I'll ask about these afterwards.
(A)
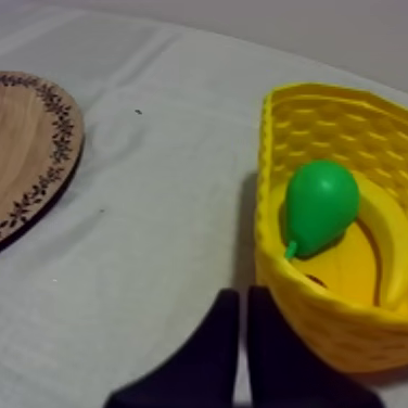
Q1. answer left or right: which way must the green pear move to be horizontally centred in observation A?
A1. left

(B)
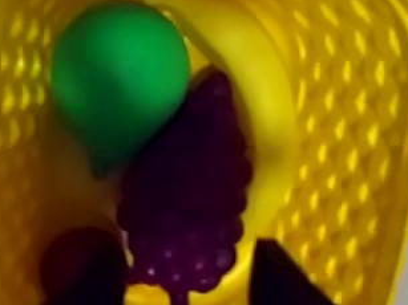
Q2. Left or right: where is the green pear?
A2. left

